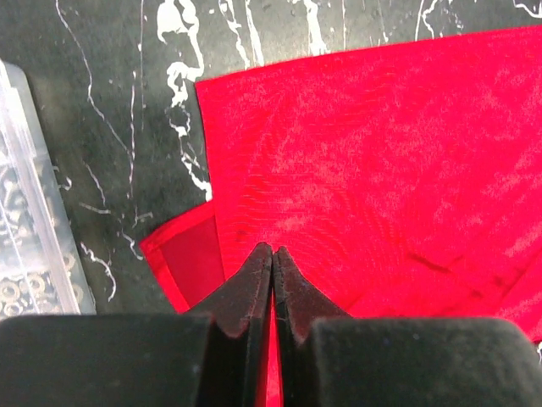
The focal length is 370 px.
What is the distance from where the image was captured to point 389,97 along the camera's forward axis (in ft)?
0.753

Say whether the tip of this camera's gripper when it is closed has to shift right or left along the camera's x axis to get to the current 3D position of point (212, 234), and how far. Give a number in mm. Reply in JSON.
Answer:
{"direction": "left", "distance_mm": 36}

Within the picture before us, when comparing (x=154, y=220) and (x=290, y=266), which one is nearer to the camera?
(x=290, y=266)

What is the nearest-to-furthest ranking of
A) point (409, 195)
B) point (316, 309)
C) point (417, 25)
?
point (316, 309), point (417, 25), point (409, 195)

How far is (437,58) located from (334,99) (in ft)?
0.237

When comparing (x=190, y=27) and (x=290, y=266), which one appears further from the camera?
(x=190, y=27)

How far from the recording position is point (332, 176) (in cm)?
23.5

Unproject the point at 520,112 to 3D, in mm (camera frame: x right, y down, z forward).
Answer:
(172, -63, 247)

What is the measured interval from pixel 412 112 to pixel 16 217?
0.784ft

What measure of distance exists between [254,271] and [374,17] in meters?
0.182

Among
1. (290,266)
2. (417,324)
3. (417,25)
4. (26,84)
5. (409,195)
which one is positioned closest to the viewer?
(417,324)

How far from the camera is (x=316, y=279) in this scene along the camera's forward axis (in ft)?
0.819

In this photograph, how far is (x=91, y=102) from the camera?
201mm

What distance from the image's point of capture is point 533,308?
0.939 feet

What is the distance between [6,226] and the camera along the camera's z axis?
0.195 meters

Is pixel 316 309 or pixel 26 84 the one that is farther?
pixel 26 84

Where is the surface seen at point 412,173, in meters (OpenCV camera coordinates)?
(0.095, -0.020, 0.244)

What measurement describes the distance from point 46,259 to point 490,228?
0.287 m

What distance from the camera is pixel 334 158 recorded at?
9.13 inches

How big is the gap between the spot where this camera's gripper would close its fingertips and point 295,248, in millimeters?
94

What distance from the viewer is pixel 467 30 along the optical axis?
228 millimetres

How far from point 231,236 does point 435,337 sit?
203mm

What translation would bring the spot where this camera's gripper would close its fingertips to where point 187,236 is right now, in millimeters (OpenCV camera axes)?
(-51, 1, 77)

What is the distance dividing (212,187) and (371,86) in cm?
11.6

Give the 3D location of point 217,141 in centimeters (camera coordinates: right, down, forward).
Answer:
(-3.1, -3.7, 21.7)

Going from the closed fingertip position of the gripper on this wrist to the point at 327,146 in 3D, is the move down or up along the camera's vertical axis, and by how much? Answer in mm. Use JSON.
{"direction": "up", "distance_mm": 55}

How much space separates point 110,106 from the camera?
0.203 m
